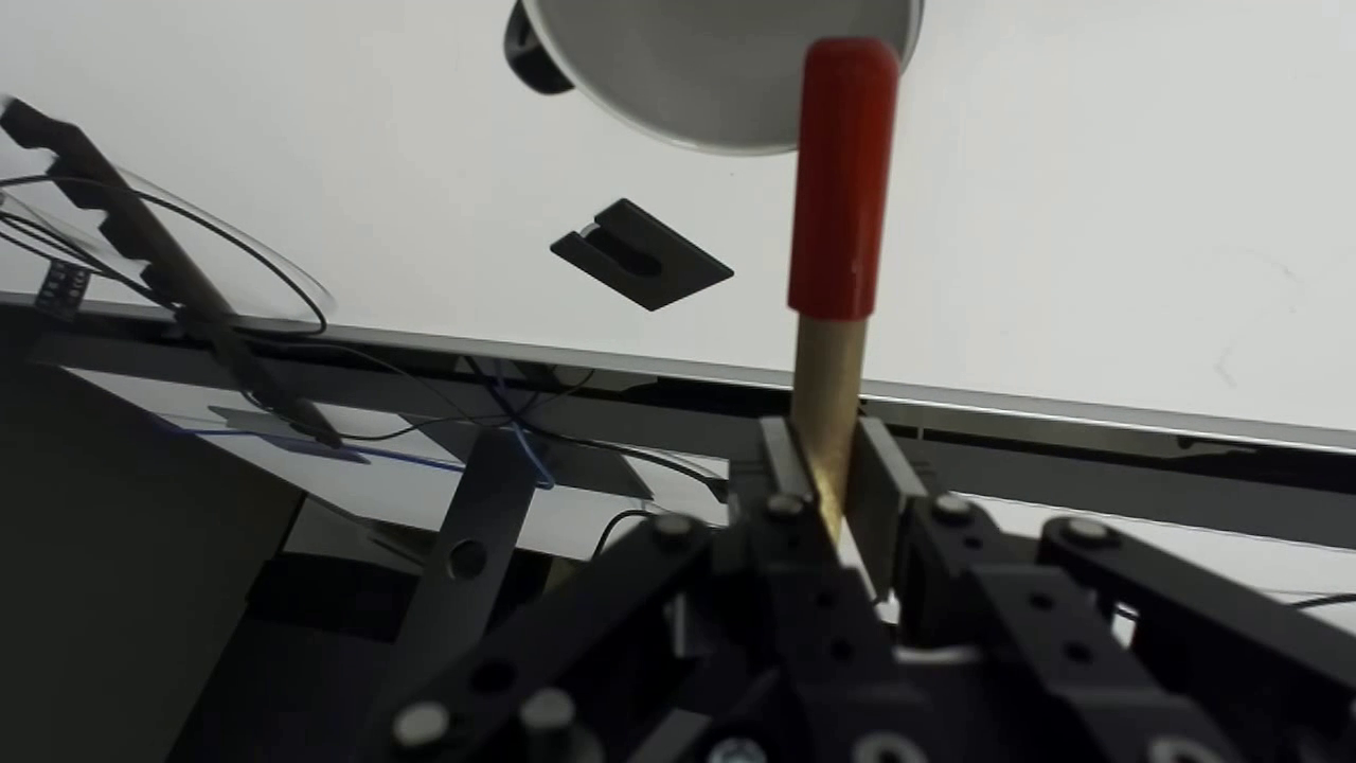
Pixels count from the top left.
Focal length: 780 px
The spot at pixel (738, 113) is 91 millimeters above the tabletop.
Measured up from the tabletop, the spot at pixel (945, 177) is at 0 millimeters.
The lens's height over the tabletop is 226 millimeters.
